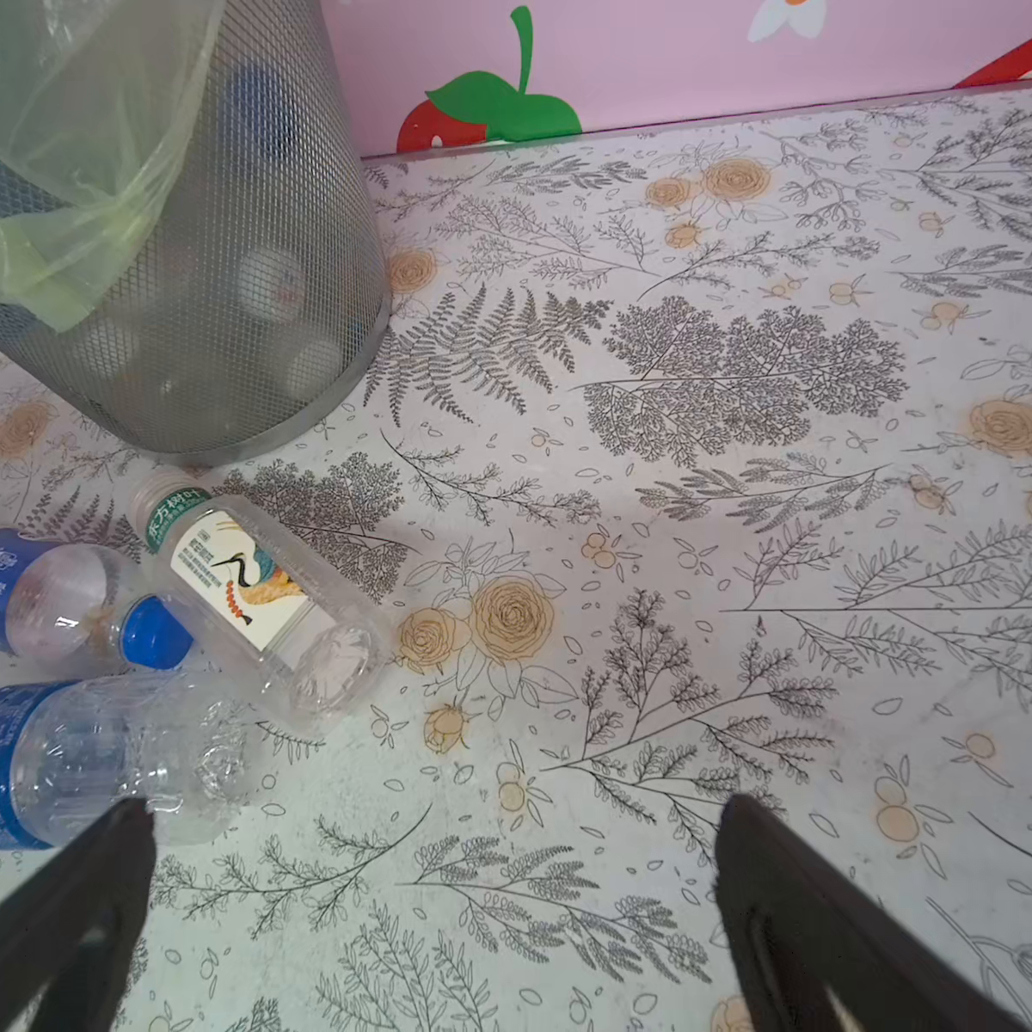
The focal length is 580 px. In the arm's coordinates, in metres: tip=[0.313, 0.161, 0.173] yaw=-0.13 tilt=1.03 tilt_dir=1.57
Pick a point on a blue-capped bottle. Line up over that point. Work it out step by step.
Blue-capped bottle: at (58, 604)
Where the gripper would land: (514, 861)
Offset right in the image ~ -0.201 m
Offset up in the image ~ 0.099 m
Image right, in the arm's axes = (cos(yaw), sin(yaw)) = (cos(-0.13), sin(-0.13)) = (0.992, -0.130)
Image up, in the arm's axes = (-sin(yaw), cos(yaw)) = (0.130, 0.992)
Move = offset right * image right + offset up * image up = -0.201 * (0.992, -0.130) + 0.099 * (0.130, 0.992) = (-0.187, 0.124) m
Goal = tip + move = (0.313, 0.161) + (-0.187, 0.124) = (0.126, 0.285) m
Length of the move = sqrt((-0.187)**2 + 0.124**2) = 0.224 m
Lined up to begin with (within 0.02 m)? 0.224 >= 0.02, so no
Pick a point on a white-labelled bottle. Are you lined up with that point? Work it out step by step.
White-labelled bottle: at (269, 607)
Where the gripper would land: (514, 861)
Offset right in the image ~ -0.083 m
Offset up in the image ~ 0.080 m
Image right, in the arm's axes = (cos(yaw), sin(yaw)) = (cos(-0.13), sin(-0.13)) = (0.992, -0.130)
Image up, in the arm's axes = (-sin(yaw), cos(yaw)) = (0.130, 0.992)
Move = offset right * image right + offset up * image up = -0.083 * (0.992, -0.130) + 0.080 * (0.130, 0.992) = (-0.072, 0.090) m
Goal = tip + move = (0.313, 0.161) + (-0.072, 0.090) = (0.241, 0.251) m
Length of the move = sqrt((-0.072)**2 + 0.090**2) = 0.115 m
Lined up (within 0.02 m)? 0.115 >= 0.02, so no
